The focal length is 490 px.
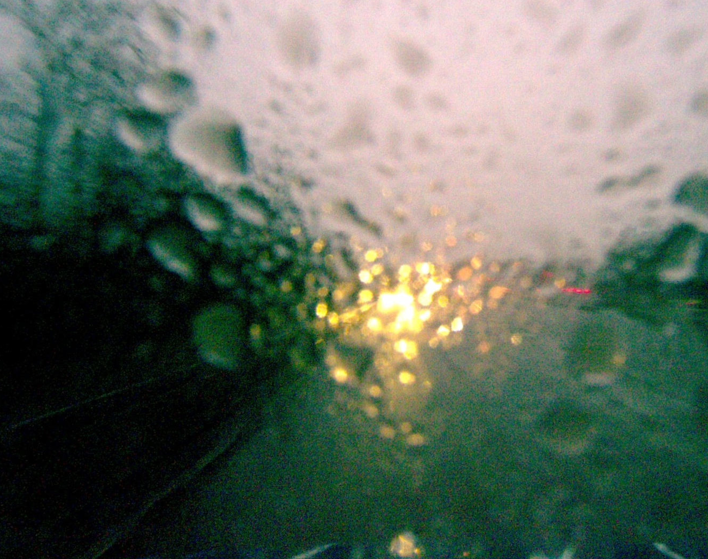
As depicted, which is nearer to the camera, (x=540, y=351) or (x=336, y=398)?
(x=336, y=398)

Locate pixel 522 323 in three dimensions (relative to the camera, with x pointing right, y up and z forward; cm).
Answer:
(772, -204, 2151)

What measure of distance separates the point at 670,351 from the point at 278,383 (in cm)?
953

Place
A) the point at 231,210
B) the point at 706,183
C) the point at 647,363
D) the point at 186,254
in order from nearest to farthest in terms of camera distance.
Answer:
the point at 647,363 → the point at 186,254 → the point at 231,210 → the point at 706,183

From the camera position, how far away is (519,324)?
67.3 ft

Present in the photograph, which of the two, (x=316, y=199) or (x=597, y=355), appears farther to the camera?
(x=316, y=199)

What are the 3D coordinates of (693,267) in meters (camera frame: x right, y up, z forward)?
(28.91, 1.07, 38.38)

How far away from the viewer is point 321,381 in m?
9.34

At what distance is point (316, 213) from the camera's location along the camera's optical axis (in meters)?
65.9

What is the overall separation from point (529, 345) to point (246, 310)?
20487 mm

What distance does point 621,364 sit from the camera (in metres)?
9.53

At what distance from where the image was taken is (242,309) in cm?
2895

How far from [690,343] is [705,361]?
12.4 ft

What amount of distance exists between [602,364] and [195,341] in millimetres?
14703

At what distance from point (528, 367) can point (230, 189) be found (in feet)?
114

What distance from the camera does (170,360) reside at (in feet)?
45.9

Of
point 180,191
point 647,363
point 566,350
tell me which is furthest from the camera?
point 180,191

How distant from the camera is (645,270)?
7187 cm

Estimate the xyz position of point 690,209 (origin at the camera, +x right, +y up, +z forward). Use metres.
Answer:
(49.55, 10.38, 66.89)

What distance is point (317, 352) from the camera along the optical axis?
13.8 meters

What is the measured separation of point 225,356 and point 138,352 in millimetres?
2211

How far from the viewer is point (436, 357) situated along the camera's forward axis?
11673 millimetres
